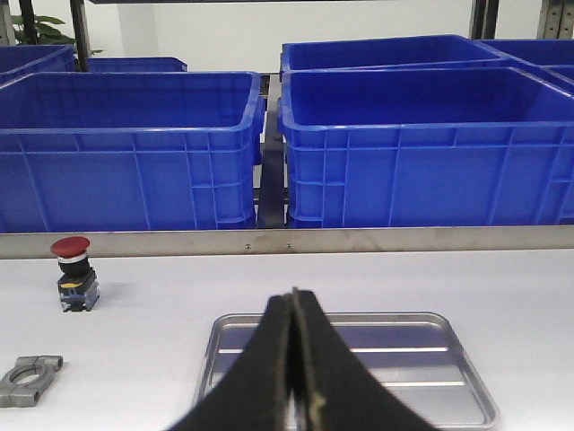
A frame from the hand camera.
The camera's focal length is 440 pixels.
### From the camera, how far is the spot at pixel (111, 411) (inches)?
14.2

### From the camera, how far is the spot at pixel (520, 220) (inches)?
24.2

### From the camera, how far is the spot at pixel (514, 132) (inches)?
21.7

